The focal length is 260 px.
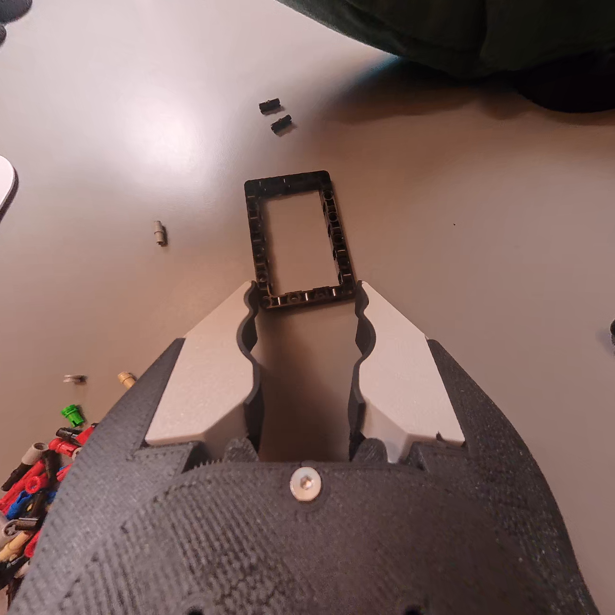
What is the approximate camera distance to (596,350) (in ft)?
0.46

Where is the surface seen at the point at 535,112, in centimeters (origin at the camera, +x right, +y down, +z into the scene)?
(16.2, -13.8, 18.3)

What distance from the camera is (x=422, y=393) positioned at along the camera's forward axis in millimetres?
73

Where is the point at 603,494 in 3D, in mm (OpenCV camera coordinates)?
(140, 88, 122)

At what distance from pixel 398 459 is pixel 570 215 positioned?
0.640 ft

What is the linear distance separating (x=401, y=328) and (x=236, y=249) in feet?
0.38

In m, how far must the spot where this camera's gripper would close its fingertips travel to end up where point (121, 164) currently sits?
0.17

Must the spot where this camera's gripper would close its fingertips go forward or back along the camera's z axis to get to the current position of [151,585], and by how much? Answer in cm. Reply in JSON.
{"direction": "back", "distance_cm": 11.4}

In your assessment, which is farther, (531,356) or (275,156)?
(275,156)

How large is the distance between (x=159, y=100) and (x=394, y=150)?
7.43 inches

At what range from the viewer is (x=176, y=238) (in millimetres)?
172

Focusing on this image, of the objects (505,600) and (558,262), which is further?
(558,262)

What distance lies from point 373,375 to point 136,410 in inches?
2.60

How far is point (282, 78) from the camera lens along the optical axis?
0.674 feet

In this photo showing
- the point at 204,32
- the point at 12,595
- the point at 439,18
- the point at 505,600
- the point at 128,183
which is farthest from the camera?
the point at 204,32

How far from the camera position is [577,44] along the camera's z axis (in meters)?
0.16

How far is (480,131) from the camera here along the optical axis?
0.18 metres

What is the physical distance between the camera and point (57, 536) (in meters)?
0.05

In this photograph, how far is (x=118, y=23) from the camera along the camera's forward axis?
23.4 cm

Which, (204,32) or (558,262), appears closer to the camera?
(558,262)

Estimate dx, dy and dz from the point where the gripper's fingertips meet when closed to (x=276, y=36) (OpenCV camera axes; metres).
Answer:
(-0.026, -0.215, 0.066)

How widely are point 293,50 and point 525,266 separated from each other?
0.24m

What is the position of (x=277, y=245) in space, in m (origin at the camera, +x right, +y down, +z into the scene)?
(-0.020, -0.040, 0.167)

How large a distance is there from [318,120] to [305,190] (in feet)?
0.21

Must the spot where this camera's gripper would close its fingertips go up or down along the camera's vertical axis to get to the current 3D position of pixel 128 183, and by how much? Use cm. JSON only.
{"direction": "up", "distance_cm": 7.5}

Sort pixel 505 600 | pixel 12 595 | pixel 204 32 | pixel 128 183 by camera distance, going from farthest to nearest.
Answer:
pixel 204 32 → pixel 128 183 → pixel 12 595 → pixel 505 600

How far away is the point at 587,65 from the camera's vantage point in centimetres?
16.9
